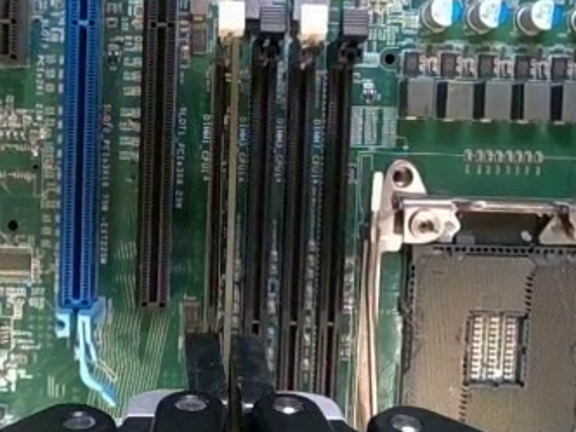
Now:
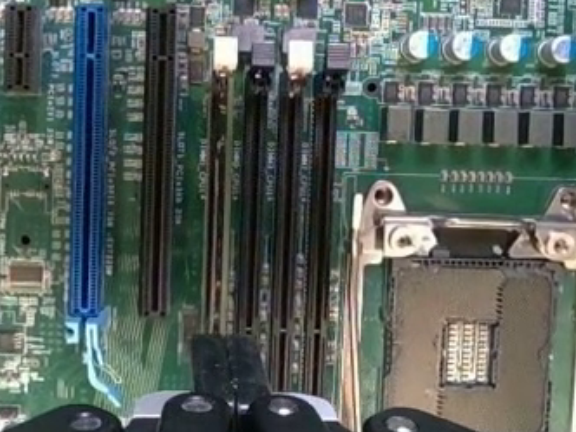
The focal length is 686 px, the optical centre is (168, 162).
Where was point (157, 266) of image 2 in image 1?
[155, 253]
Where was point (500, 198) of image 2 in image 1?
[529, 180]
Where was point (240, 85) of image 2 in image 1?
[246, 57]
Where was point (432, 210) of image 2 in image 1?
[456, 193]
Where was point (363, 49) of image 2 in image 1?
[380, 17]
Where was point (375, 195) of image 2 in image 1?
[393, 176]
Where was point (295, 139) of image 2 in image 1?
[307, 115]
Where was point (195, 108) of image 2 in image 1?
[197, 81]
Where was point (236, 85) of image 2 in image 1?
[242, 56]
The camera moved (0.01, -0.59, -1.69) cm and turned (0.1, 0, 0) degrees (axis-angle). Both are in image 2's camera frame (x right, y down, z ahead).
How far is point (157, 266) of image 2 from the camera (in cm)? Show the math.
In image 1: (155, 253)
Lens distortion: small
Without the rotation = (155, 253) rotated by (-0.1, 0, 0) degrees = (155, 254)
Disparity in y = 254 - 266 = -12 px
Pixels from centre = 254 - 162 = 92 px
Depth = (focal length × move down - pixels from centre × move ahead) / disparity = (686 × (-0.59) - 92 × (-1.69)) / (-12) = (-404.74 - (-155.48)) / (-12) = -249.26 / (-12) = 20.8 cm
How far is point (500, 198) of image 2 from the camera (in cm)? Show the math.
In image 1: (529, 180)
Lens distortion: small
Without the rotation = (529, 180) rotated by (-0.1, 0, 0) degrees = (529, 181)
Disparity in x = 529 - 500 = 29 px
Pixels from centre = 529 - 168 = 361 px
Depth = (focal length × move right - pixels from centre × move ahead) / disparity = (686 × 0.01 - 361 × (-1.69)) / 29 = (6.86 - (-610.09)) / 29 = 616.95 / 29 = 21.3 cm
